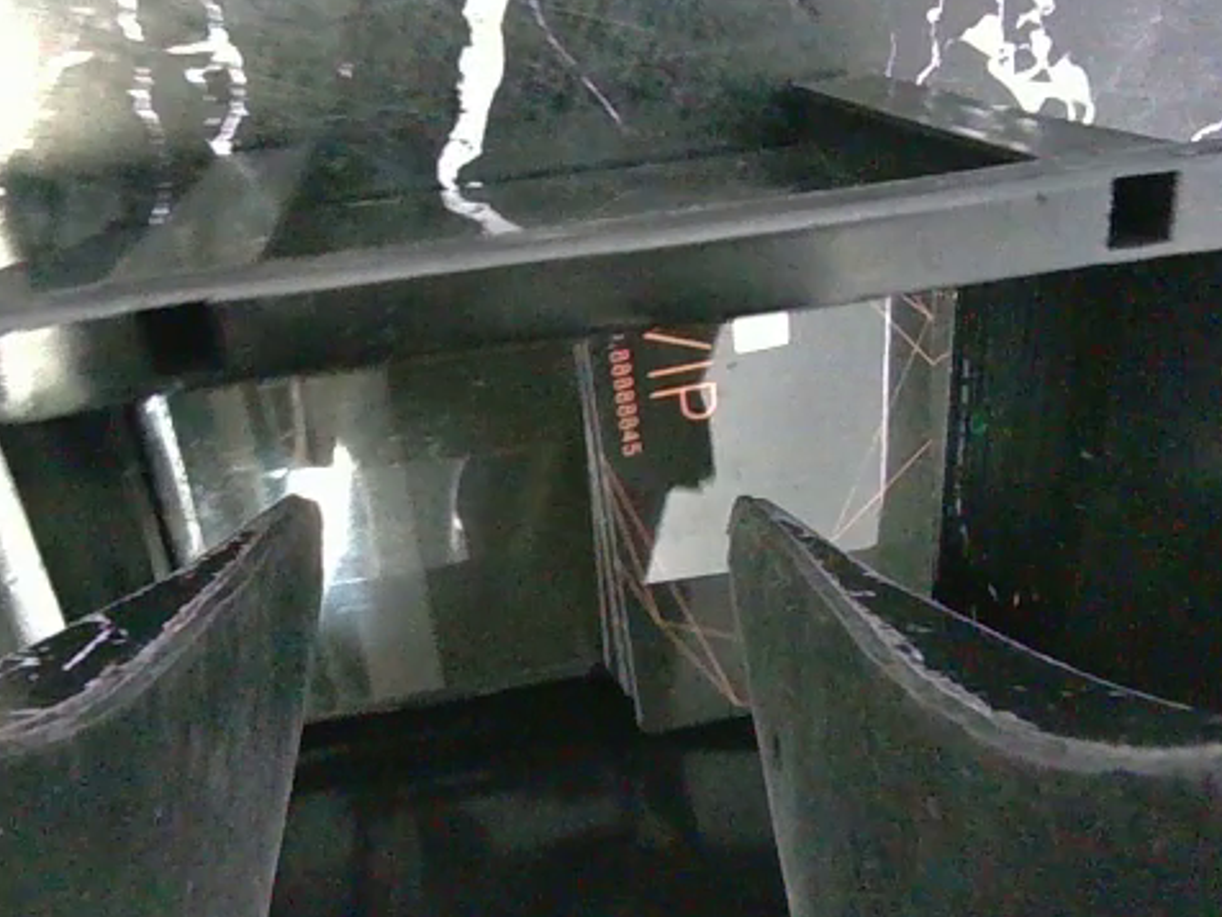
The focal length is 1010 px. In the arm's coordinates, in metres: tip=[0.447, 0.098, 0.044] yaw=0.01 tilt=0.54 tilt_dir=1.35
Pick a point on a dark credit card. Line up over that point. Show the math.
Dark credit card: pixel (666, 443)
Spot straight below the gripper: (505, 441)
Offset right in the image ≈ 0.024 m
Offset up in the image ≈ 0.007 m
Image right, in the arm's axes = (cos(yaw), sin(yaw)) = (cos(0.01), sin(0.01)) = (1.000, 0.010)
Image up, in the arm's axes = (-sin(yaw), cos(yaw)) = (-0.010, 1.000)
Move = offset right × image right + offset up × image up = 0.024 × (1.000, 0.010) + 0.007 × (-0.010, 1.000) = (0.024, 0.007) m
New position = tip + move = (0.447, 0.098) + (0.024, 0.007) = (0.471, 0.105) m
Distance to move = √(0.024² + 0.007²) = 0.025 m
Lined up before moving (within 0.02 m)? 0.025 ≥ 0.02, so no
